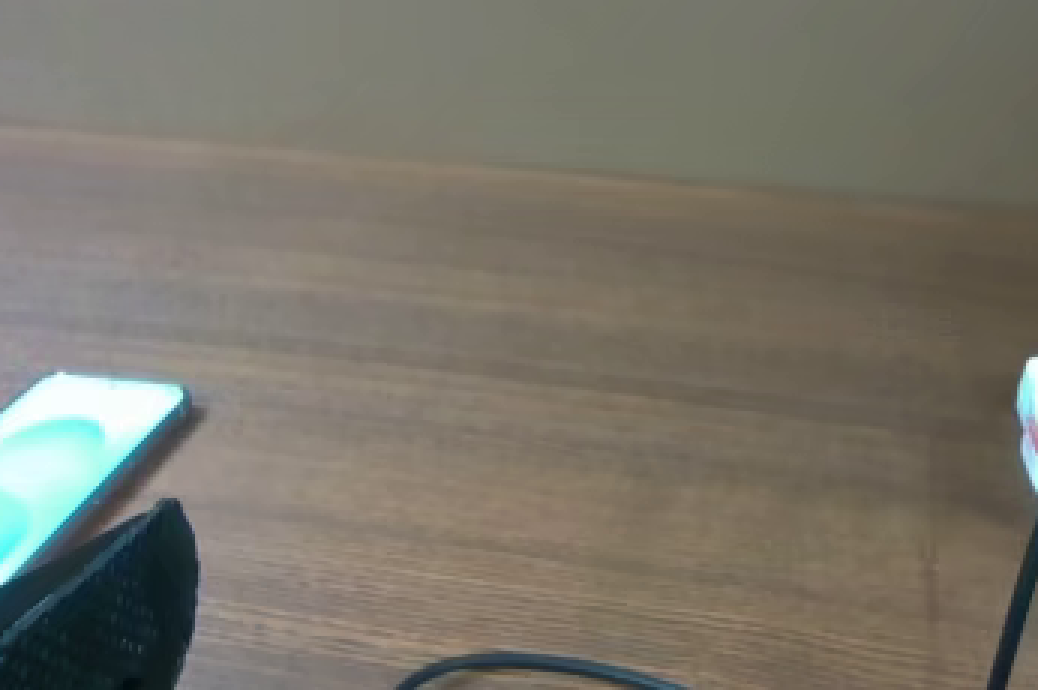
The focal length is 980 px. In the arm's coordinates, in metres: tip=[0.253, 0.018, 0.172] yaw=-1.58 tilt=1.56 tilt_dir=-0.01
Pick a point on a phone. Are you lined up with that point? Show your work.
Phone: at (19, 481)
Spot straight below the gripper: below the image
Error right in the image ≈ -0.229 m
Error up in the image ≈ 0.201 m
Image right, in the arm's axes = (cos(yaw), sin(yaw)) = (cos(-1.58), sin(-1.58)) = (-0.009, -1.000)
Image up, in the arm's axes = (-sin(yaw), cos(yaw)) = (1.000, -0.009)
Move = error right × image right + error up × image up = -0.229 × (-0.009, -1.000) + 0.201 × (1.000, -0.009) = (0.203, 0.227) m
Goal = tip + move = (0.253, 0.018) + (0.203, 0.227) = (0.456, 0.245) m
Length of the move = √(0.203² + 0.227²) = 0.305 m
Lined up (within 0.02 m)? 0.305 ≥ 0.02, so no
